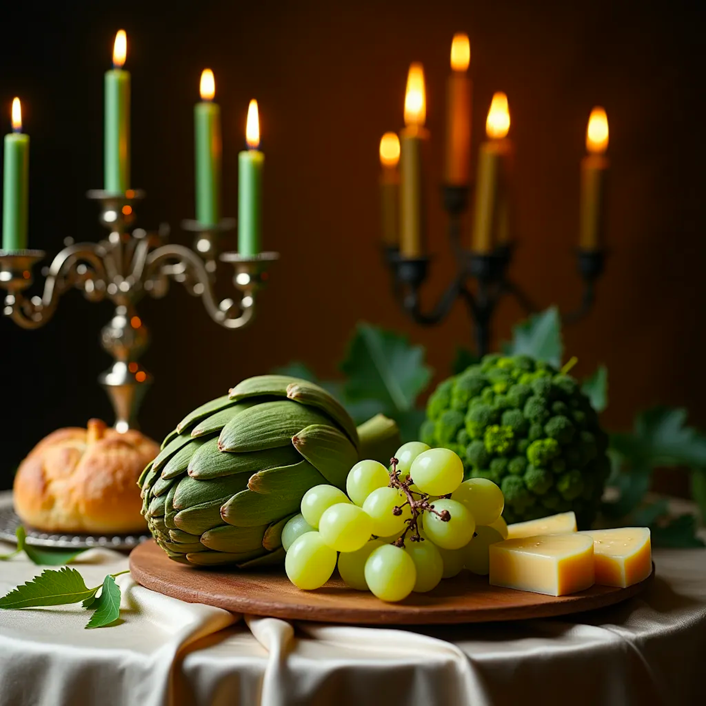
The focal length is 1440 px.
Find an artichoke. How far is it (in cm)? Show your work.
Location: (251, 468)
Edge pixels: (151, 529), (380, 415)
Span in the image = √((380 − 151)² + (529 − 415)²) = 256 px
Real span ≈ 13.4 cm
Depth = focal length × real span ÷ span in the image = 1440 × 13.4 ÷ 256 = 75.4 cm
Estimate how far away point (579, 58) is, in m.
1.447
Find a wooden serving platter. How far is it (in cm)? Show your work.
Location: (359, 604)
Edge pixels: (133, 575), (642, 589)
Span in the image = √((642 − 133)² + (589 − 575)²) = 509 px
Real span ≈ 25.2 cm
Depth = focal length × real span ÷ span in the image = 1440 × 25.2 ÷ 509 = 71.3 cm
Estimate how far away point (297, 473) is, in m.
0.756
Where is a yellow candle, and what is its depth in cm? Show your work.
Location: (412, 165)
Edge pixels: (409, 257), (415, 63)
Span in the image = √((415 − 409)² + (257 − 63)²) = 194 px
Real span ≈ 15.3 cm
Depth = focal length × real span ÷ span in the image = 1440 × 15.3 ÷ 194 = 113.6 cm
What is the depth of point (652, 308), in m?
1.461
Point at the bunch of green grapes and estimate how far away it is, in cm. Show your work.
Location: (396, 526)
Edge pixels: (286, 549), (502, 502)
Span in the image = √((502 − 286)² + (549 − 502)²) = 221 px
Real span ≈ 11.1 cm
Depth = focal length × real span ÷ span in the image = 1440 × 11.1 ÷ 221 = 72.3 cm
